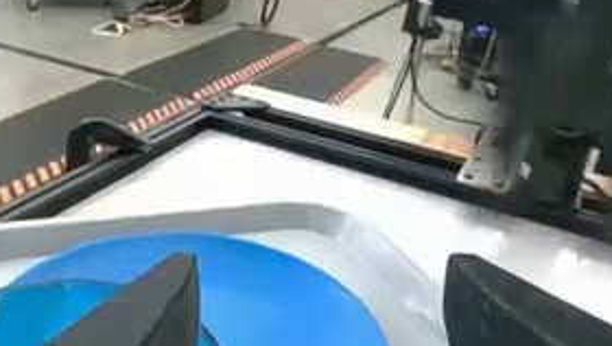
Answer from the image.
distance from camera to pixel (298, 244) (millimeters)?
624 millimeters

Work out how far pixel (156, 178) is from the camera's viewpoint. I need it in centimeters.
71.6 centimeters

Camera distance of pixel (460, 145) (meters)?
0.859 meters

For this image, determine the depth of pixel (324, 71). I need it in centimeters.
391.4 centimeters

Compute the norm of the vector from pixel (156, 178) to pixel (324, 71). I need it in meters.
3.257 meters

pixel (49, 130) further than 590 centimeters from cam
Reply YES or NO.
NO

